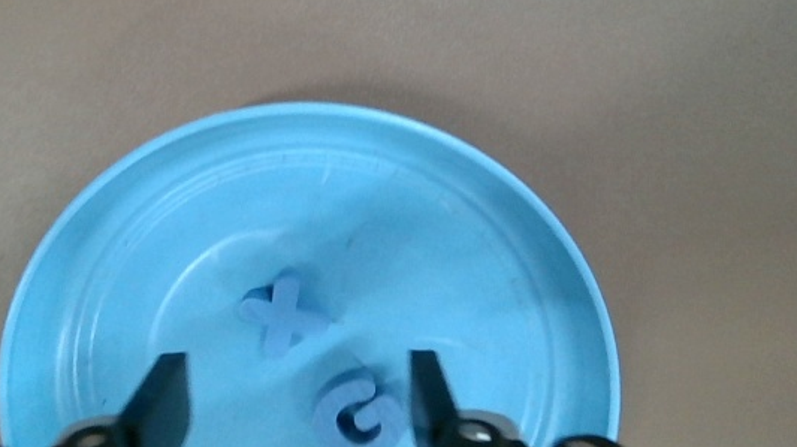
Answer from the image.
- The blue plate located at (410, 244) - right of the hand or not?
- Yes
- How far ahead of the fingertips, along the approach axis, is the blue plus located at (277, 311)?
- 33 mm
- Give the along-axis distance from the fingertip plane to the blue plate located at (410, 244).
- 34 mm
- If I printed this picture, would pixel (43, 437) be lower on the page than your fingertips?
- Yes
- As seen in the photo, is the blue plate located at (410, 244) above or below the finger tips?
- Above
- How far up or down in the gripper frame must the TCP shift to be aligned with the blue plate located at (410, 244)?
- Up by 29 mm
